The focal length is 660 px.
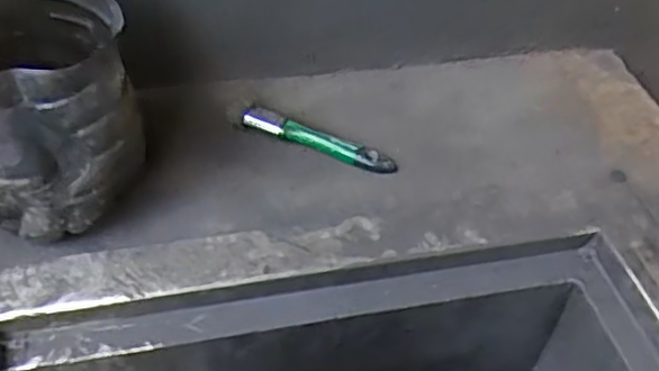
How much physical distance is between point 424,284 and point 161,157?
0.837 ft

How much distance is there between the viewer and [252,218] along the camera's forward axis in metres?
0.55

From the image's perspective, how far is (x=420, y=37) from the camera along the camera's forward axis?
0.69 metres

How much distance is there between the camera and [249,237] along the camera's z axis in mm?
533

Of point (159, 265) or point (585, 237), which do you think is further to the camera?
point (585, 237)

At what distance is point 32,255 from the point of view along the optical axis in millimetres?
509

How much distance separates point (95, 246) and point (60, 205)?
0.174 feet

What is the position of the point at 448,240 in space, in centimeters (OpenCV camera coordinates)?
(9.8, 4.5, 54.2)

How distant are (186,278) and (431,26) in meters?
0.37

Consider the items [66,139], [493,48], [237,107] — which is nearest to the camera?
[66,139]

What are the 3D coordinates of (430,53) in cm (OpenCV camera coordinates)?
(10.6, -13.9, 69.1)

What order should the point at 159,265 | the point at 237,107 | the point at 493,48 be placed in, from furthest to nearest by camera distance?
the point at 493,48 > the point at 237,107 > the point at 159,265

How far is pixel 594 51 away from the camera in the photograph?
2.376ft

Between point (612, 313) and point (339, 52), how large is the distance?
0.35m

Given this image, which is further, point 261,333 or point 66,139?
point 261,333

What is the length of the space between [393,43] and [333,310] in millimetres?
300

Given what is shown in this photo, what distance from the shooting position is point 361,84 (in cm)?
66.3

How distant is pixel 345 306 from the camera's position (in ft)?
1.72

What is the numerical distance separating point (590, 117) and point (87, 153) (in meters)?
0.47

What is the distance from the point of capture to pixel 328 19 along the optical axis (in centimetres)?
65.6

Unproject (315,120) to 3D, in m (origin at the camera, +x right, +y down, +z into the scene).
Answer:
(-0.013, -0.061, 0.625)

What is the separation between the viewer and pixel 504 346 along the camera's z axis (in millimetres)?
611
